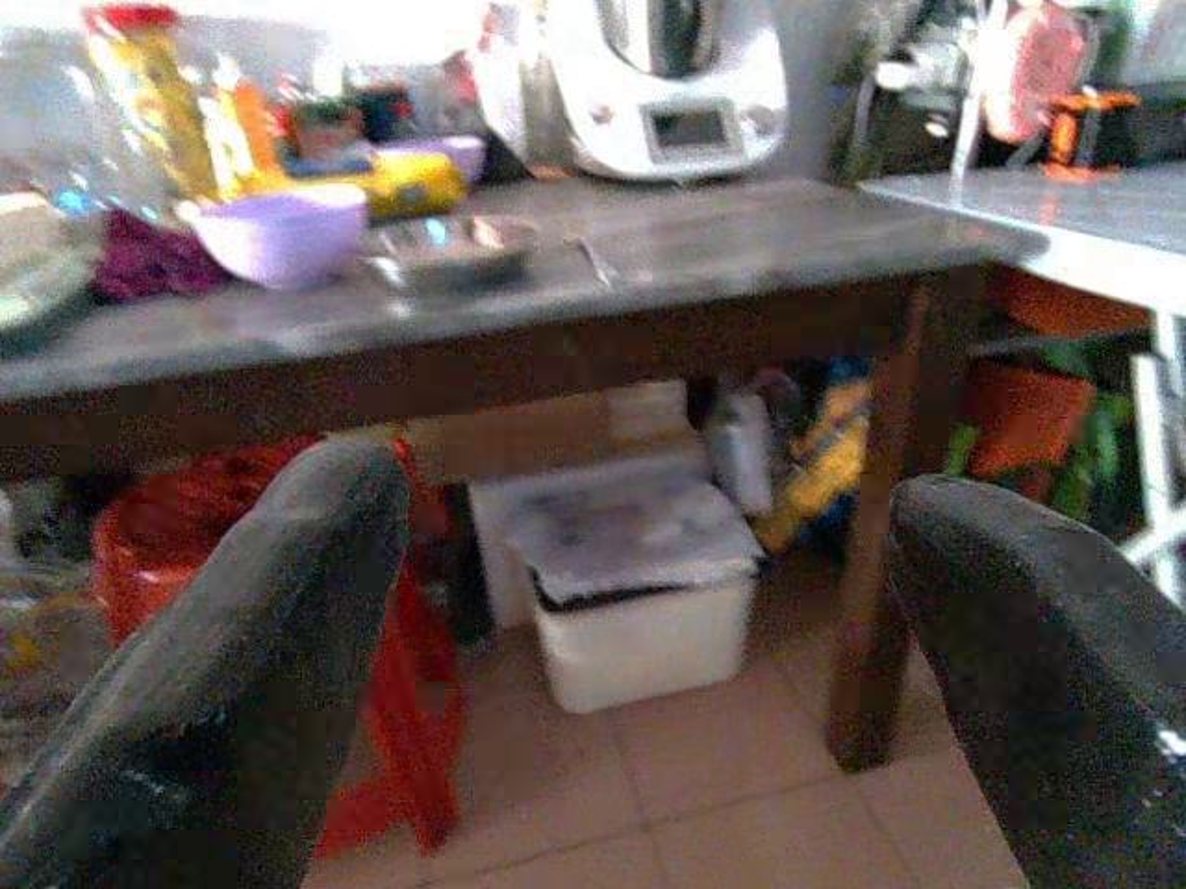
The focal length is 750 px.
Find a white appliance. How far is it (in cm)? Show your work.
Position in the image: (653, 87)
Edge pixels: (480, 90), (784, 90)
Size in the image = 784 - 480 = 304 px
Physical size ≈ 40.8 cm
Depth = focal length · physical size / size in the image = 750 · 40.8 / 304 = 100.7 cm
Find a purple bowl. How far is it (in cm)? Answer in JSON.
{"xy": [467, 149], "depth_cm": 95.2}
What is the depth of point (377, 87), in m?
1.000
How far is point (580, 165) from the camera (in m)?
0.998
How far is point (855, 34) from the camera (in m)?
1.060
